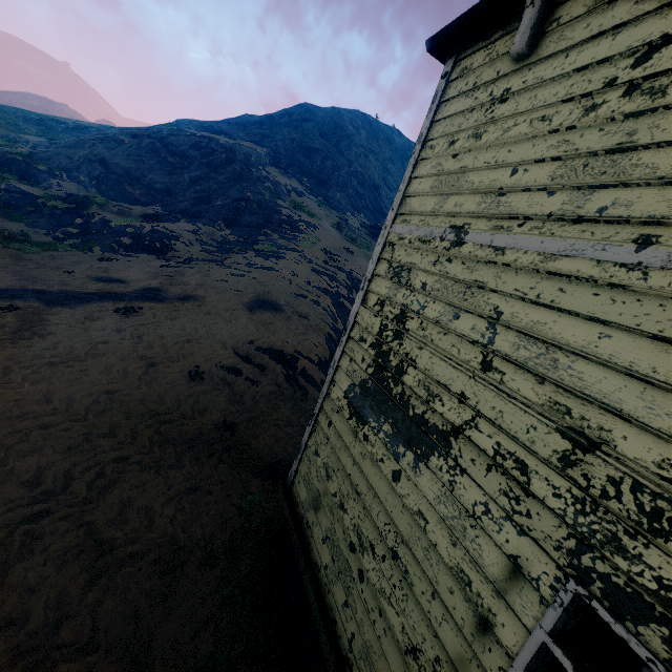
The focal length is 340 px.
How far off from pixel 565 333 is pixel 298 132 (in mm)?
43415

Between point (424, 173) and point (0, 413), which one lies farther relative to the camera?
point (0, 413)

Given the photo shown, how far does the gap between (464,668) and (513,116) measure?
13.4 feet

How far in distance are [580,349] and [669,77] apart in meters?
1.61

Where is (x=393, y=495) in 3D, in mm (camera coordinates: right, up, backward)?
(524, -1456, -3076)

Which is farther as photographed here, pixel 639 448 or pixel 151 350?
pixel 151 350

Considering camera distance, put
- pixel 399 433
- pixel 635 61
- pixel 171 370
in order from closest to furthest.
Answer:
pixel 635 61 < pixel 399 433 < pixel 171 370

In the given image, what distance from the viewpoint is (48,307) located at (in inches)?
370

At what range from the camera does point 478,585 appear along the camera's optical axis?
219 cm

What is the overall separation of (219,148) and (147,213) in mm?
9904

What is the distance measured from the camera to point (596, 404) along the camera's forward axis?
1839 millimetres

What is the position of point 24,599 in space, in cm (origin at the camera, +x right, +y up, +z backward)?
(-333, -281, -359)

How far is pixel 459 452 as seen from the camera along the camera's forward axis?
8.35 ft

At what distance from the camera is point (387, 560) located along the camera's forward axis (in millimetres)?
2943

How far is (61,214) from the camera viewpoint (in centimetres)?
1883

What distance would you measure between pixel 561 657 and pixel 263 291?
45.0 ft

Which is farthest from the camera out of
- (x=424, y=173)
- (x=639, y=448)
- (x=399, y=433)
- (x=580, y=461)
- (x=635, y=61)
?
(x=424, y=173)

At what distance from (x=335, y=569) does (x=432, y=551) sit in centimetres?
149

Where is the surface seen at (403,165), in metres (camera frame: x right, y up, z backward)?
(10.44, 26.31, -51.81)

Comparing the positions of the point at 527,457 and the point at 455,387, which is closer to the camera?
the point at 527,457

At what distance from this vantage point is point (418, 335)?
328cm

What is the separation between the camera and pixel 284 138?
3691 centimetres

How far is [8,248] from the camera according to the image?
13922 millimetres
